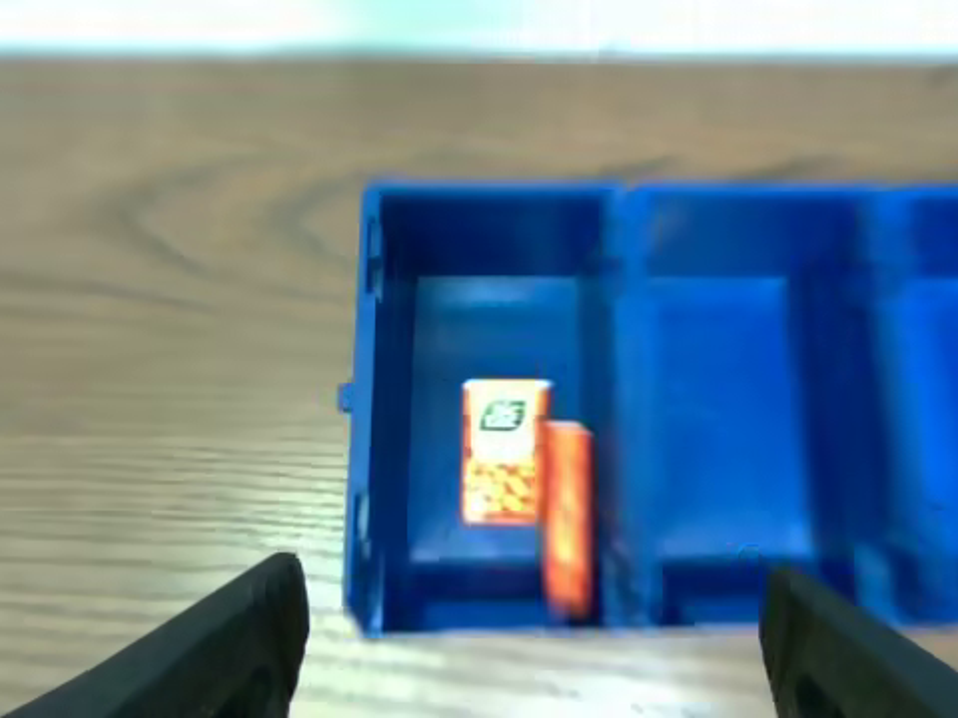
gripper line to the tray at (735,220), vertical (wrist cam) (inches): up 0.4
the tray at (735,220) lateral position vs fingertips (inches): right 2.9
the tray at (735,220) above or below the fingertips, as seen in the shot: above
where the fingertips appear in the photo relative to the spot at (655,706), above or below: above
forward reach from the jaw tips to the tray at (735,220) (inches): 7.4
